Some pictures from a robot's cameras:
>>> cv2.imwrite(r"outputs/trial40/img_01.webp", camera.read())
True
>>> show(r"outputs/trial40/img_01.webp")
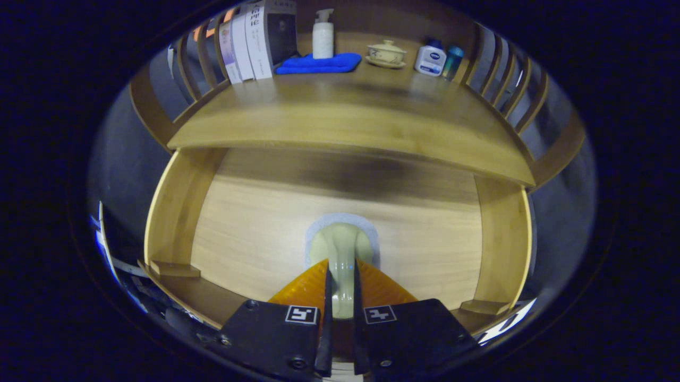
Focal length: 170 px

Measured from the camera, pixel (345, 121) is 0.146 metres away.
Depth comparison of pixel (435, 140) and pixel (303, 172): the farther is pixel (303, 172).
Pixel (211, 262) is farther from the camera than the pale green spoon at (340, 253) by 0.046 metres.
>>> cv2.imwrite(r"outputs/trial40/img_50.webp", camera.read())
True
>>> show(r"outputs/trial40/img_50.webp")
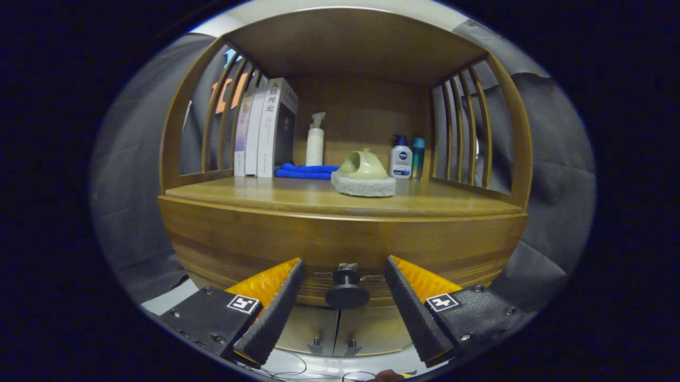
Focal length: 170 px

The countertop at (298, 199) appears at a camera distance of 0.156 metres.
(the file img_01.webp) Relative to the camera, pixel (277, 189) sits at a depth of 0.246 metres.
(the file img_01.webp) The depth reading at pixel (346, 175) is 0.263 metres.
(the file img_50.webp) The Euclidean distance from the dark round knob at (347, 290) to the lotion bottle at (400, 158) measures 0.417 metres.
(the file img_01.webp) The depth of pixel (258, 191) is 0.243 metres.
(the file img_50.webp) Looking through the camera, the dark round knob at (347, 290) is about 0.101 metres away.
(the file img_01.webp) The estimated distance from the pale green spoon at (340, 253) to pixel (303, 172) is 0.171 metres.
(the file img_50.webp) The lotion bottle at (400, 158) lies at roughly 0.441 metres from the camera.
